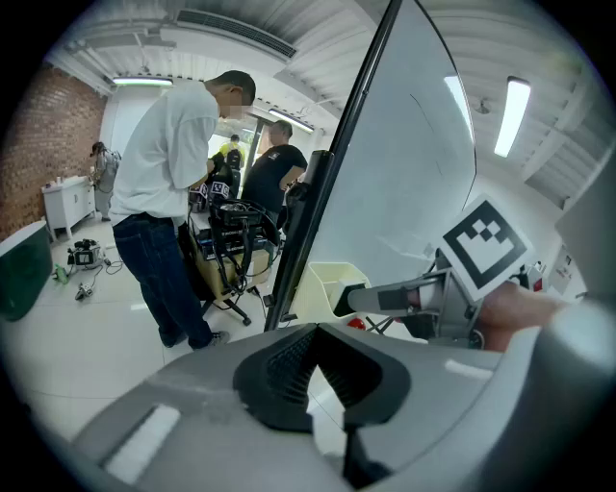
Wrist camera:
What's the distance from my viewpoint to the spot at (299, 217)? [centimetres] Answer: 20.4
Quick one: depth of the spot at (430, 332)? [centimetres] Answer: 12.5
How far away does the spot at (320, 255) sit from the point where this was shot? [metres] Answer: 0.266
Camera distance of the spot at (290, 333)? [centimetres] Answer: 8.2
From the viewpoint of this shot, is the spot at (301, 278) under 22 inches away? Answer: yes
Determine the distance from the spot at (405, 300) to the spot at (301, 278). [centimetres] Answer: 18.2
